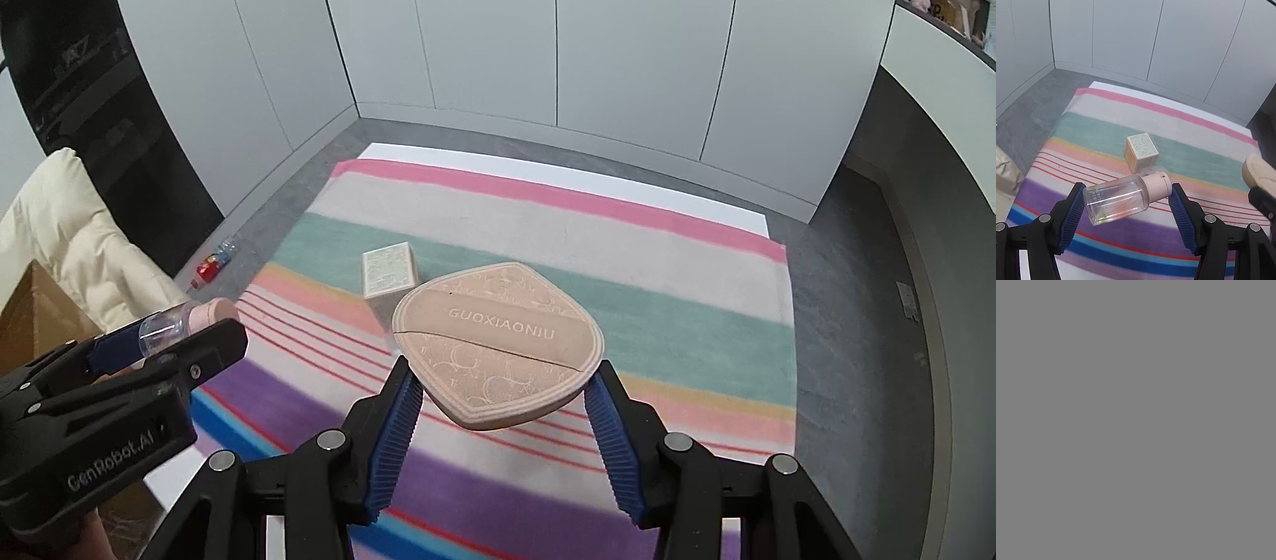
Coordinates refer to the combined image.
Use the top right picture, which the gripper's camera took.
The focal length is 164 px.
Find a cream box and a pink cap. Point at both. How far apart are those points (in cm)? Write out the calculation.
Cream box: pixel (1142, 149), depth ≈ 28.1 cm
Pink cap: pixel (1158, 187), depth ≈ 10.7 cm
Difference in the image plane ≈ 2.0 cm
Depth difference = 28.1 - 10.7 = 17.4 cm
Straight-line distance = √(difference in the image plane² + depth difference²) = √(2.0² + 17.4²) = 17.5 cm
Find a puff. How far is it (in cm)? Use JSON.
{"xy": [1259, 172], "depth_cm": 12.2}
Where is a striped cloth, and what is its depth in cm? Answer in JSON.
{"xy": [1101, 124], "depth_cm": 37.3}
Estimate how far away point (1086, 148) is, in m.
0.331
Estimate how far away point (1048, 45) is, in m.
1.129
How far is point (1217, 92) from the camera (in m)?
1.025
